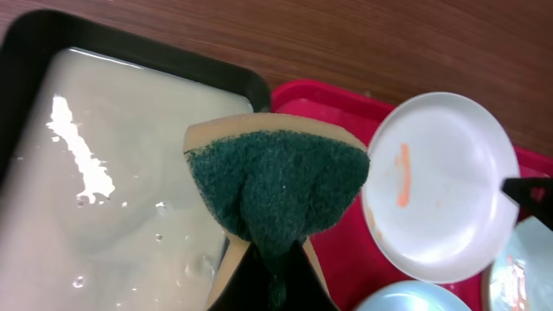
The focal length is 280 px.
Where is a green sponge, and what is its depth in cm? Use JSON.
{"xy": [279, 177], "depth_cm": 7.7}
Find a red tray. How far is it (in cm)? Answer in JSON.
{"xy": [358, 270], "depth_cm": 26.9}
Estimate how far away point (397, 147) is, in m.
0.282
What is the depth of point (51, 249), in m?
0.208
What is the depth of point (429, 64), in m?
0.327
